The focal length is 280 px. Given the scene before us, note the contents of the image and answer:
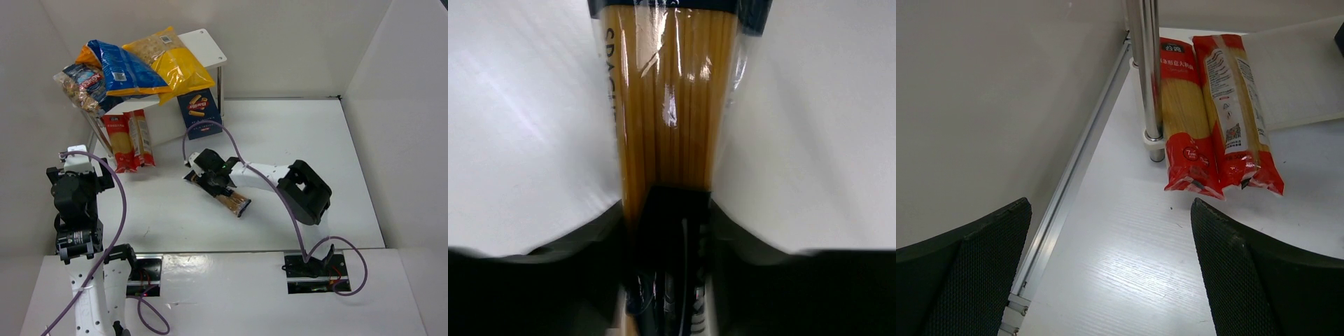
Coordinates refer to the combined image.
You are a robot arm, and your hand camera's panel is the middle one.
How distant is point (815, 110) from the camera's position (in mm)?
155

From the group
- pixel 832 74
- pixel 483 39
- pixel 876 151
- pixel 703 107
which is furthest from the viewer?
pixel 876 151

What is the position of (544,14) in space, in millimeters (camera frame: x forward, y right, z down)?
(121, -60, -68)

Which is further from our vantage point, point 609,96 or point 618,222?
point 609,96

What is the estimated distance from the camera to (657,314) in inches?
4.59

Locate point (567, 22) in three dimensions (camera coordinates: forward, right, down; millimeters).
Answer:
(124, -50, -65)

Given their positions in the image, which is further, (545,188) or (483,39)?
(545,188)

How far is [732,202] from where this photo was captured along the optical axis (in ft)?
0.558

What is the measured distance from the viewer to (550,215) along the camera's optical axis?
0.157 metres

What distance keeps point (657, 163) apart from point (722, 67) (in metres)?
0.041

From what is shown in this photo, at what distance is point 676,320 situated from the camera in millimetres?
118

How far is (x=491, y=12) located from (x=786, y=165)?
0.168 m

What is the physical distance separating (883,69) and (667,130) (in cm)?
13.4

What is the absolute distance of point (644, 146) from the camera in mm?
102

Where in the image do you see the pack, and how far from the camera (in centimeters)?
[668,105], 9.7 centimeters

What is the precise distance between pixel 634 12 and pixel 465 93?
9.8 cm

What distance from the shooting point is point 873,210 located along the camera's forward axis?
0.612ft

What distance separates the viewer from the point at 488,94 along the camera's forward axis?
0.130 meters
